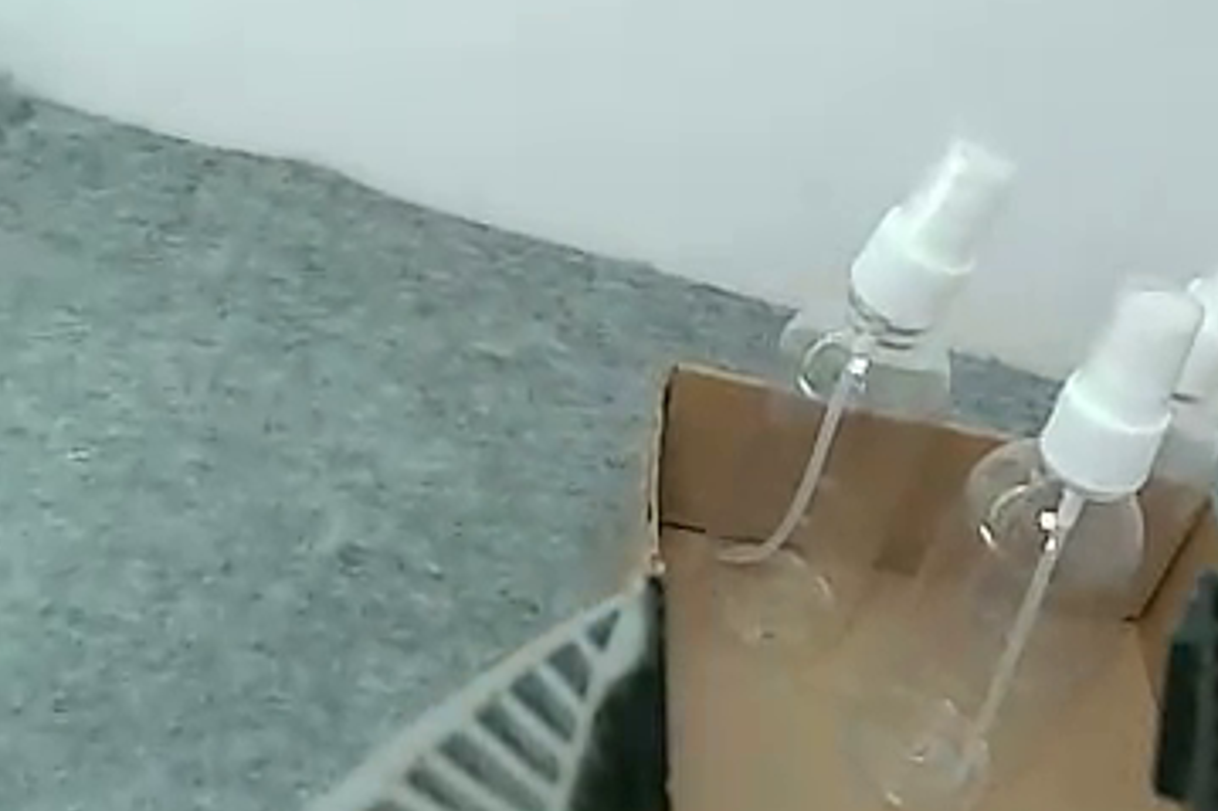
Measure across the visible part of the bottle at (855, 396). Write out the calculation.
Physical span ≈ 11.7 cm
Edge pixels: (770, 647), (934, 168)
Span in pixels = √((934 − 770)² + (647 − 168)²) = 506 px
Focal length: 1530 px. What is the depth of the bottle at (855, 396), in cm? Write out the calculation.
Distance from the camera = focal length × physical span / span in pixels = 1530 × 11.7 / 506 = 35.4 cm
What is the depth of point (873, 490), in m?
0.381
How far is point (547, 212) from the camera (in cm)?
52.4
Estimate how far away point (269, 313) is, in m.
0.382
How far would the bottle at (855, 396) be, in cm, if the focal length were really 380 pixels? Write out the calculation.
Distance from the camera = focal length × physical span / span in pixels = 380 × 11.7 / 506 = 8.8 cm
